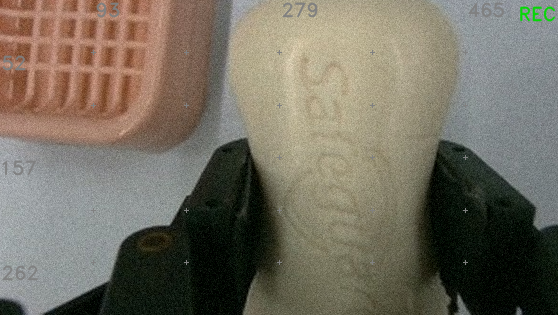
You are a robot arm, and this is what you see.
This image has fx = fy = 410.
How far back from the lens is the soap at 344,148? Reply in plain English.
Its depth is about 7.4 cm.

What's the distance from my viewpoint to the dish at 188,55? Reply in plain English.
The depth is 14.5 cm.

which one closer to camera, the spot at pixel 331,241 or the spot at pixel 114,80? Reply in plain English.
Pretty sure it's the spot at pixel 331,241.

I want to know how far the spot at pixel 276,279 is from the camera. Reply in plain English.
Maybe 8.3 cm.

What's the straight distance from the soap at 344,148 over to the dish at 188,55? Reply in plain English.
Close to 9.0 cm.

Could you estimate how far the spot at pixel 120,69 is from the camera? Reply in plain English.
Looks like 15.2 cm.

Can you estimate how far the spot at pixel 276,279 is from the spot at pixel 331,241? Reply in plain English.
I'd say 1.4 cm.

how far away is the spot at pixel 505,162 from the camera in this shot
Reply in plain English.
14.4 cm.

